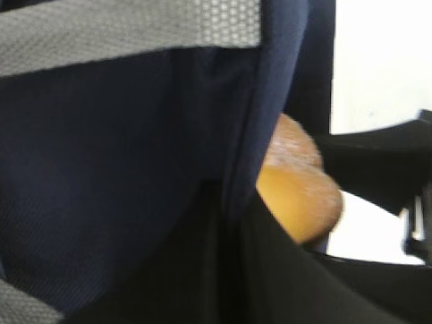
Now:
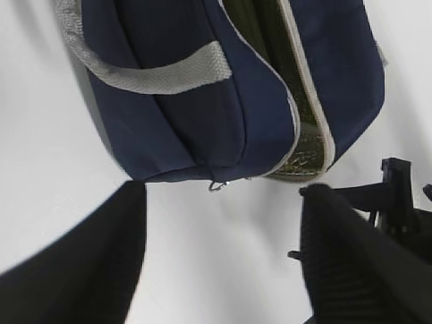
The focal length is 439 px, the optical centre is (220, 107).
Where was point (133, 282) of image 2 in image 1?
on the gripper
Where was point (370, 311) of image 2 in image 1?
on the gripper
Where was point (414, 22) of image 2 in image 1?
out of view
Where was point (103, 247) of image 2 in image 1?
on the gripper
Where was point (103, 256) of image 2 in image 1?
on the gripper
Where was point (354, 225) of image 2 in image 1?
on the gripper
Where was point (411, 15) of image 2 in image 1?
out of view
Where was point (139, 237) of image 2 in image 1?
on the gripper
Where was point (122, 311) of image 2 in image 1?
on the gripper
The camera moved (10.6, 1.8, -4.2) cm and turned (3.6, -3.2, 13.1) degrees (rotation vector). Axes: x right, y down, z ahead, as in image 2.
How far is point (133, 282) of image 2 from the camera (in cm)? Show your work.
Match in image 1: it moves with the camera, so can't triangulate
Depth ≈ 10.7 cm
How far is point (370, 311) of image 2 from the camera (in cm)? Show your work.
Match in image 1: it moves with the camera, so can't triangulate
Depth ≈ 7.4 cm
